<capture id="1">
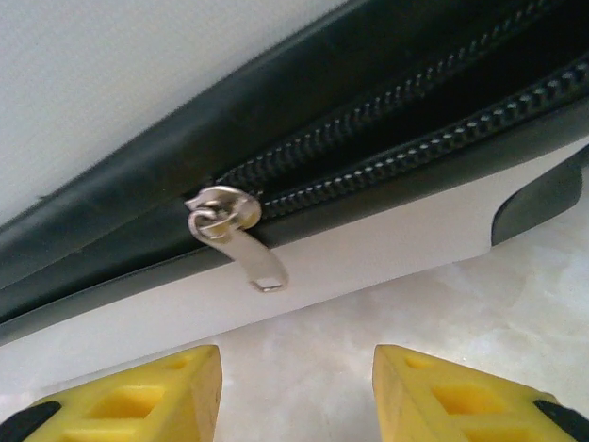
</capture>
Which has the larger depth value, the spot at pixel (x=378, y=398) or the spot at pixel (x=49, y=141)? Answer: spot at pixel (x=378, y=398)
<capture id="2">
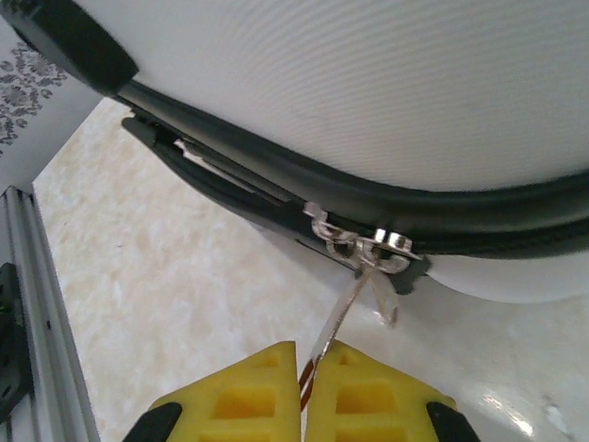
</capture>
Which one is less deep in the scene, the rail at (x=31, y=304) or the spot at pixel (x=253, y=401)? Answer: spot at pixel (x=253, y=401)
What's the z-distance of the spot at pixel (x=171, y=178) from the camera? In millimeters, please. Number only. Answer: 339
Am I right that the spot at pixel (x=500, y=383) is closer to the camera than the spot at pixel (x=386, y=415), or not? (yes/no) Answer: No
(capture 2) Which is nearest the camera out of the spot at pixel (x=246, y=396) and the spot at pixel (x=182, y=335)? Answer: spot at pixel (x=246, y=396)
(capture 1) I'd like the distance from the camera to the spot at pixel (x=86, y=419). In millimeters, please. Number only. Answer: 59
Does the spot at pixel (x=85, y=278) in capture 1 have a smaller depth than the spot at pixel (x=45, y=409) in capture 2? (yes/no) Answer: Yes
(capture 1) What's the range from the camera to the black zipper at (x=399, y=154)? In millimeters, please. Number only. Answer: 67
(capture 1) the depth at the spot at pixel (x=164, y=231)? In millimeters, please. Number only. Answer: 84
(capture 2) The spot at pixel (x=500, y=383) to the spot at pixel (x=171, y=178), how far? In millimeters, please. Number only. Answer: 293
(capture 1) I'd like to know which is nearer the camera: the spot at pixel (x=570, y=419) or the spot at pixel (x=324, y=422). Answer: spot at pixel (x=570, y=419)
